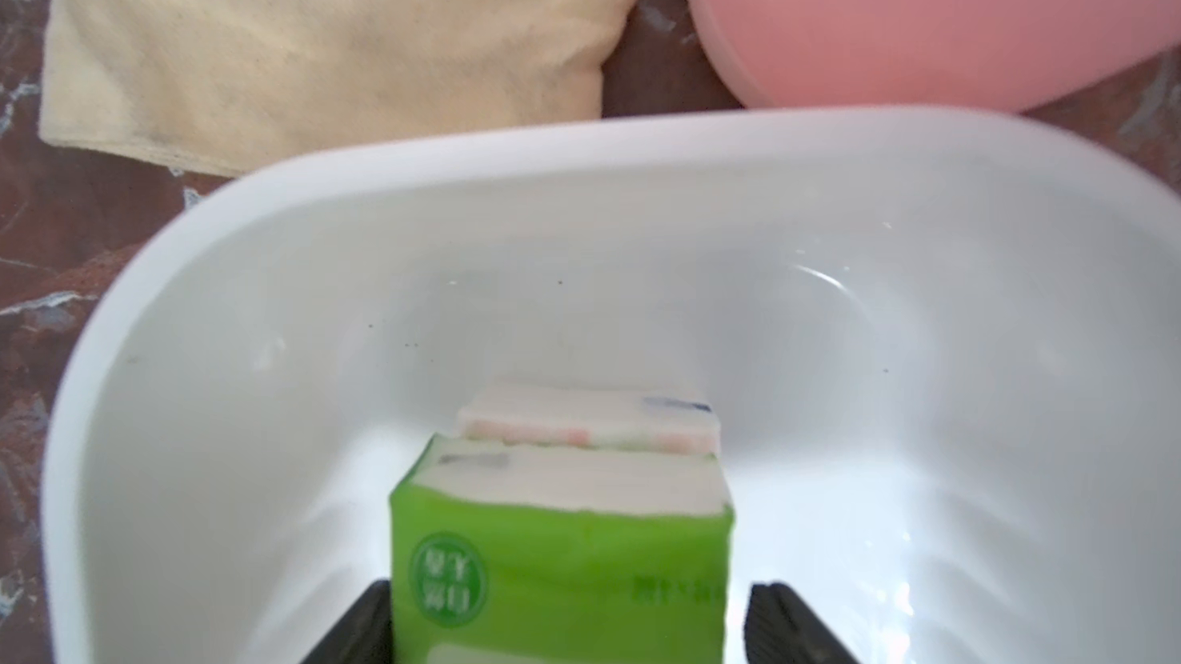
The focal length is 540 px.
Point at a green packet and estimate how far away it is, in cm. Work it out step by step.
Location: (558, 554)
Edges: (392, 604), (725, 604)
Size in the image = 725 - 392 = 333 px
Real size ~ 4.3 cm
Depth = focal length * real size / size in the image = 540 * 4.3 / 333 = 7.0 cm
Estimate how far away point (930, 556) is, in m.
0.124
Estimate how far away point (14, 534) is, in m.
0.150
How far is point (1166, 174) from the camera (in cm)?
12.2
